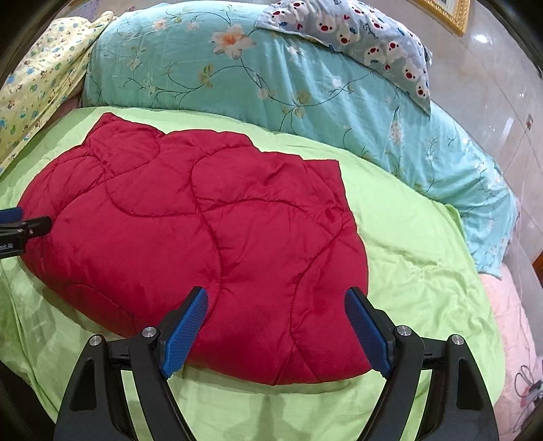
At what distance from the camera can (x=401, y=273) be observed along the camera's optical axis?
12.22 inches

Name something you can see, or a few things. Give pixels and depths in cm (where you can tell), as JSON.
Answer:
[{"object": "green quilt", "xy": [407, 237], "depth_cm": 38.9}, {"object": "grey-blue bear-print pillow", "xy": [367, 37]}, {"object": "teal floral duvet", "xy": [305, 88], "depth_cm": 44.3}]

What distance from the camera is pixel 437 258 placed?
37.0cm

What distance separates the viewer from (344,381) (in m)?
0.17

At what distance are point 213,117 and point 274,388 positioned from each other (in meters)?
0.59

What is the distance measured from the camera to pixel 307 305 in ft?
0.55

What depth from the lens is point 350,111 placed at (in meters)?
0.48

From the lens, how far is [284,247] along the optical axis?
0.649 feet

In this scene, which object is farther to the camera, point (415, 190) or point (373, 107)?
point (415, 190)

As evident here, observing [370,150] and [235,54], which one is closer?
[235,54]

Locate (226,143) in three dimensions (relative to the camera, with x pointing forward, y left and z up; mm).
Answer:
(270, 68, 124)

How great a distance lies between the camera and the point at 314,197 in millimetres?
261

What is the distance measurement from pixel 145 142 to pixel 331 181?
0.28m

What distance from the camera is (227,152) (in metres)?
0.26

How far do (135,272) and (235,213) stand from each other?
0.353 feet

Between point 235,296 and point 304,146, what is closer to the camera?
point 235,296

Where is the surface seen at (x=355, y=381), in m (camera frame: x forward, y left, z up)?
(0.170, -0.087, -0.161)

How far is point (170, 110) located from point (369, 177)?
0.59m
